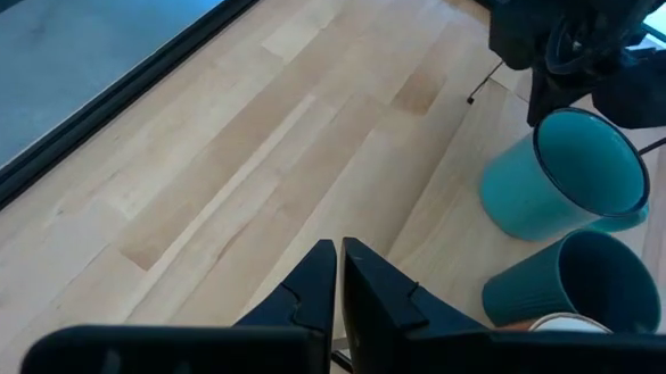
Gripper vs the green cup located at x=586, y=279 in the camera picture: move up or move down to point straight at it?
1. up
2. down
2
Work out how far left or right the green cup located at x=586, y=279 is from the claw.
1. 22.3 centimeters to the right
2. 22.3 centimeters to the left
1
